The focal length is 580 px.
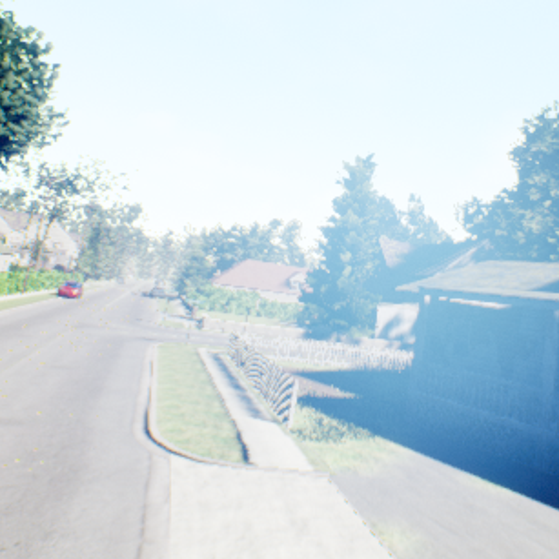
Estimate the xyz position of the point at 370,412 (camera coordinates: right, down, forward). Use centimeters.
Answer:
(329, 442, 2072)

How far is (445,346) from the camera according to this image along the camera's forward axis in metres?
25.0

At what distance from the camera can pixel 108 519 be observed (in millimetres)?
9739

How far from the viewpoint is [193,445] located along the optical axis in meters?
13.9

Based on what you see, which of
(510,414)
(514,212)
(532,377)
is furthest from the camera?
(514,212)

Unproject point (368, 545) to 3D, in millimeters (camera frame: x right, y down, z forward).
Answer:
(1478, 3986, 9627)

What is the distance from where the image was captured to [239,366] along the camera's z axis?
2693cm

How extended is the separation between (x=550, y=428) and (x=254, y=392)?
9978 mm

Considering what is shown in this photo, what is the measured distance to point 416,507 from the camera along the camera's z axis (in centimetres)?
1159

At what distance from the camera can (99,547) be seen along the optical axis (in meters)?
8.83

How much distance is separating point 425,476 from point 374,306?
35526 millimetres

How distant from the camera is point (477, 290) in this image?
59.2 ft

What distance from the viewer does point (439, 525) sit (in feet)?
35.3

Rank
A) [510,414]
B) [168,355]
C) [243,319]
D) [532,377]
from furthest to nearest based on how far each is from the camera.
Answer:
[243,319] → [168,355] → [510,414] → [532,377]

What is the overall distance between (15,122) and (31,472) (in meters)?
26.3

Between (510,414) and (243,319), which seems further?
(243,319)

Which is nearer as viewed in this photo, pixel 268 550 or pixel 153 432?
pixel 268 550

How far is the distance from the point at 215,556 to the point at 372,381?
20802 millimetres

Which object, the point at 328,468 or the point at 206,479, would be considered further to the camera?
the point at 328,468

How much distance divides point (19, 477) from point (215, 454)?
3.71 metres

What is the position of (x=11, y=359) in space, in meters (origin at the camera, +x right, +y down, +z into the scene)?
(-8.98, 2.50, 22.89)

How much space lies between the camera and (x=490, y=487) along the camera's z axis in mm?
13373

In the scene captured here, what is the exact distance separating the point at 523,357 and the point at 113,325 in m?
27.2
